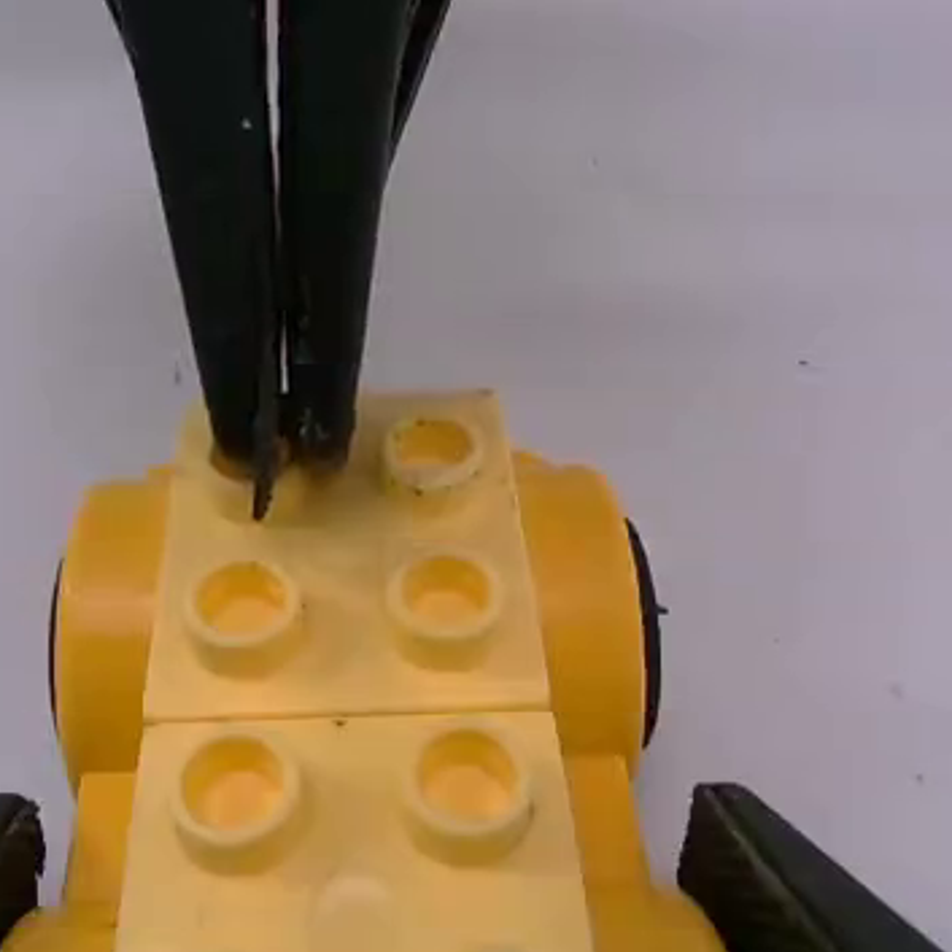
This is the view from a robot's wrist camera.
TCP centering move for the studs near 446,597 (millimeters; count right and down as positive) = 6, -23
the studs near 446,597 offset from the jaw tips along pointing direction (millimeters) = 6
